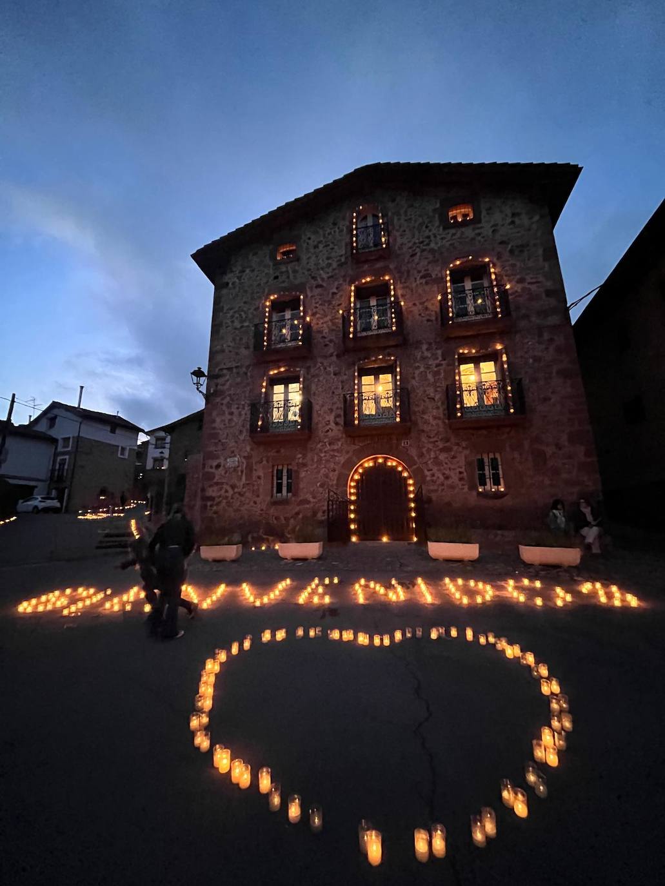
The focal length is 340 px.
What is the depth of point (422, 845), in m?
1.55
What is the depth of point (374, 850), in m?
1.51
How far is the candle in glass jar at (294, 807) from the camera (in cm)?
171.4
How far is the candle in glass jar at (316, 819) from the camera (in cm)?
167.4
